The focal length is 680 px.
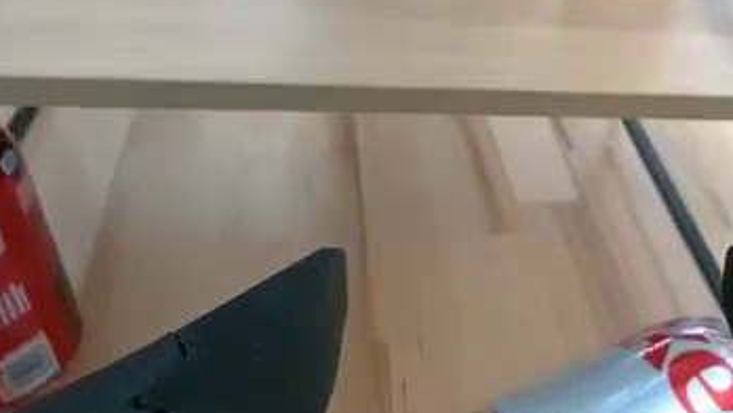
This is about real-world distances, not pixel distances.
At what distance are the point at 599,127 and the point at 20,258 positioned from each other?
0.359m

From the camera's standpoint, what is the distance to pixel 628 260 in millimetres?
378

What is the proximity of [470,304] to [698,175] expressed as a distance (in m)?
0.200

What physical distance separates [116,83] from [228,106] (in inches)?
1.40

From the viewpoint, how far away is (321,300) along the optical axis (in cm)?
9.4

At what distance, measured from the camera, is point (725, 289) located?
0.100 metres

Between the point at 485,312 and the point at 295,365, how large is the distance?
0.273m

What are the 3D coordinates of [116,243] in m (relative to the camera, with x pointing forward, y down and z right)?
(0.376, 0.018, -0.125)

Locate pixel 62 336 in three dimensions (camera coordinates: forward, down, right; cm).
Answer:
(31.3, 5.3, -12.4)

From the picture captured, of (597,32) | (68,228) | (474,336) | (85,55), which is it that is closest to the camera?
(85,55)

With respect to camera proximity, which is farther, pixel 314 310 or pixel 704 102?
pixel 704 102

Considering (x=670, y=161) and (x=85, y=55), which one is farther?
(x=670, y=161)

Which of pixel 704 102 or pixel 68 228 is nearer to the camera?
pixel 704 102

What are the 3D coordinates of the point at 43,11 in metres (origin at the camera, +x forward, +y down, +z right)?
(0.264, -0.072, -0.116)

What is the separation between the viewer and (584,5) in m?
0.295

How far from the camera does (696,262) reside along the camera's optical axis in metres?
0.378

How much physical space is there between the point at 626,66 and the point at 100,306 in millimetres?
265

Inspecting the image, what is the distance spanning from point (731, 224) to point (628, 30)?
189 millimetres

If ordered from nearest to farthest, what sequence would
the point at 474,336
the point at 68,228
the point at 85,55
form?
the point at 85,55 < the point at 474,336 < the point at 68,228

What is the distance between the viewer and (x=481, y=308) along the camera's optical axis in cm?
35.2

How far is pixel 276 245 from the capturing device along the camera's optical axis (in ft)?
1.246

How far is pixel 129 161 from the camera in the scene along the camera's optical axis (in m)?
0.424

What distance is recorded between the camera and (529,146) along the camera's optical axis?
0.451 meters
